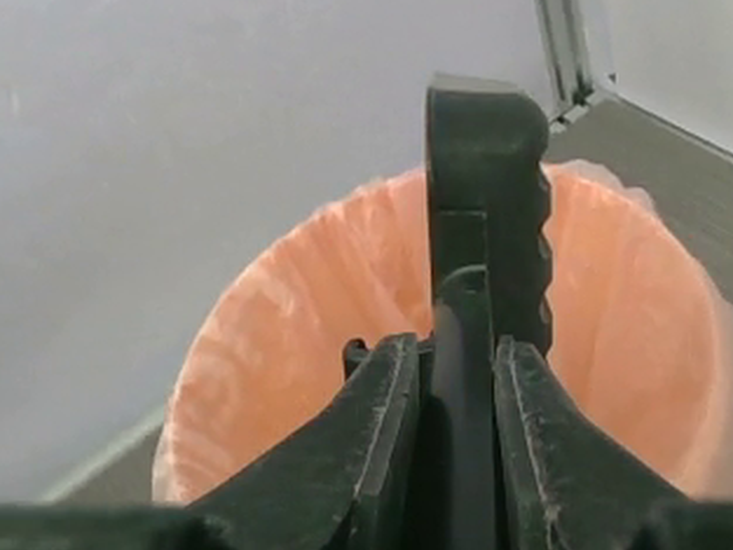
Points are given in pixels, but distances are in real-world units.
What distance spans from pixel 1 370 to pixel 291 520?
0.697 m

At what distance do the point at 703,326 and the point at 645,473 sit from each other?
0.924 feet

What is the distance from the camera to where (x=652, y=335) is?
38.7 centimetres

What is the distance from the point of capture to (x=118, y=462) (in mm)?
752

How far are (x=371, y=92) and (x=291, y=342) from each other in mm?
372

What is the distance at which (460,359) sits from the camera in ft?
0.437

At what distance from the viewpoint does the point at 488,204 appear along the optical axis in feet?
0.605

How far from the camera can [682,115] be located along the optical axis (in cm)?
78.8

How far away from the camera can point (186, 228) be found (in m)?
0.744

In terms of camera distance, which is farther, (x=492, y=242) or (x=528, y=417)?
(x=492, y=242)

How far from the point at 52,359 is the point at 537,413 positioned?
2.250 feet

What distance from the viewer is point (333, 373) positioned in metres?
0.474

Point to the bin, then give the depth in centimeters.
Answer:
[659,356], 38.2 centimeters

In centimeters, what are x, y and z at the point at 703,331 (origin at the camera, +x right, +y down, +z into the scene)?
(13.2, 2.2, 34.9)

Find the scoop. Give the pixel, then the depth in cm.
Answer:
(488, 195), 18.5 cm

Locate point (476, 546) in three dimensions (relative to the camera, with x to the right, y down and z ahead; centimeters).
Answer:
(1.2, 3.0, 10.0)

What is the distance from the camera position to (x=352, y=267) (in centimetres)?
46.9

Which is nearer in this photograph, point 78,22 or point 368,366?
point 368,366

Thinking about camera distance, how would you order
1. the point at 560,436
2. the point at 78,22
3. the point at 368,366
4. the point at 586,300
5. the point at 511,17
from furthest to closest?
1. the point at 511,17
2. the point at 78,22
3. the point at 586,300
4. the point at 368,366
5. the point at 560,436
